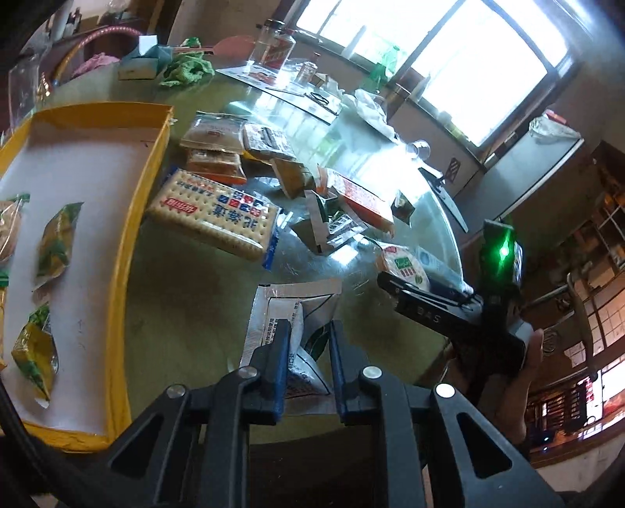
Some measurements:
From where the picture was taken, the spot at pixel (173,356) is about 0.154 m away.
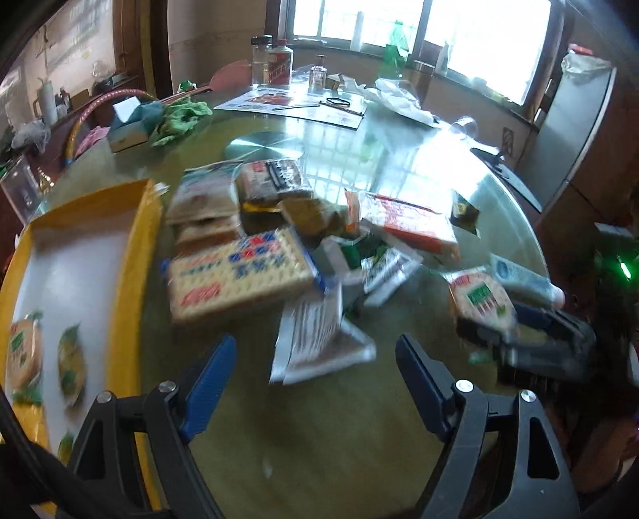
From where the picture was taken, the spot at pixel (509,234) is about 0.309 m away.
